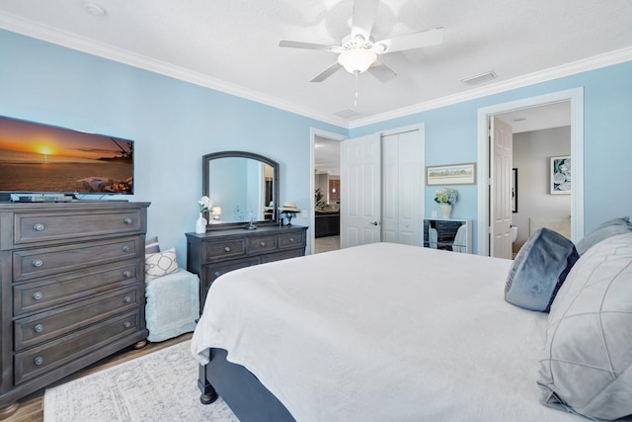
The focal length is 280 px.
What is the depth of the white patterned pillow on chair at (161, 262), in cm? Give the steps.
Edges: (145, 268), (177, 260)
Physical size ~ 30.1 cm
Size in the image = sqrt((177 - 145)**2 + (268 - 260)**2) = 33 px
Depth = focal length * physical size / size in the image = 280 * 30.1 / 33 = 255.4 cm
